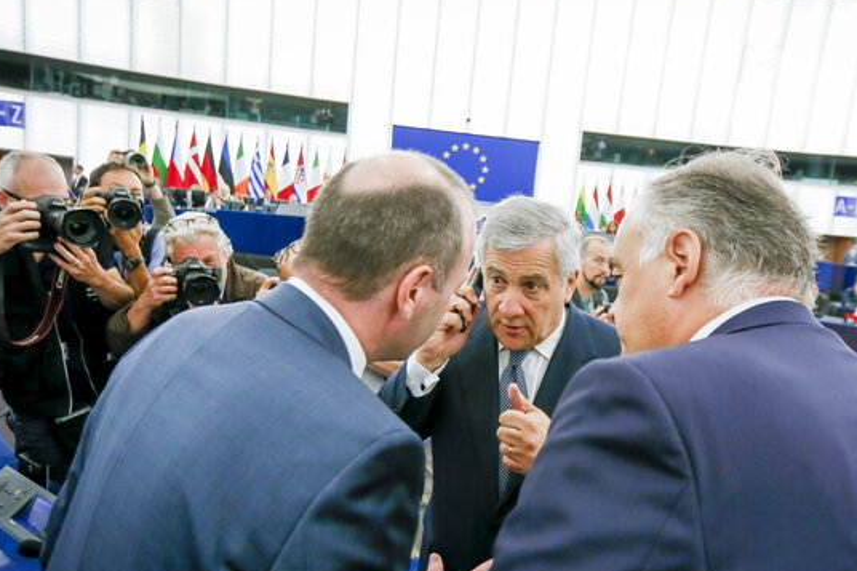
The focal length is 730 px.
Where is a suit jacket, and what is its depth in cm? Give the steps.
Position in the image: (478, 432)
Endpoints: (434, 547), (568, 307)
Size in the image = √((568 − 434)² + (547 − 307)²) = 275 px
Actual size ≈ 60.1 cm
Depth = focal length × actual size ÷ size in the image = 730 × 60.1 ÷ 275 = 159.5 cm
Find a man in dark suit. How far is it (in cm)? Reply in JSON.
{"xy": [482, 367], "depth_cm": 163.8}
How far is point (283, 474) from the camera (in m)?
0.833
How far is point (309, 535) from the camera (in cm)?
81.6
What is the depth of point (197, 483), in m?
0.835
